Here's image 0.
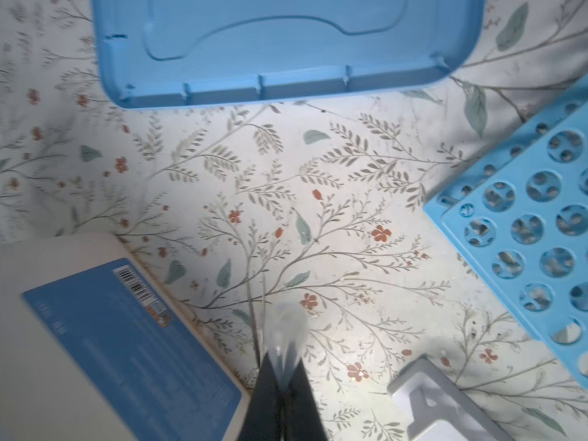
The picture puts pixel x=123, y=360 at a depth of 8.2 inches.
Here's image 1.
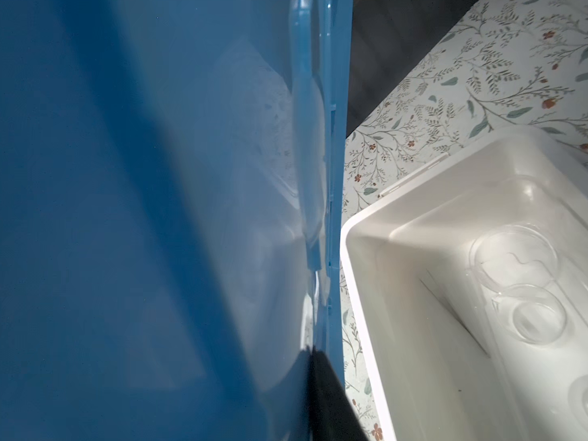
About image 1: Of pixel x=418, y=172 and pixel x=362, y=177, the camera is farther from pixel x=362, y=177.
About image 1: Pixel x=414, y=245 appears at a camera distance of 16.9 inches.
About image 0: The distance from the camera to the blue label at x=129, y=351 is 8.6 inches.
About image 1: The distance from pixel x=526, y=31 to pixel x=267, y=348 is 26.3 inches.
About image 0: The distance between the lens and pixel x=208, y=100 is 9.5 inches.
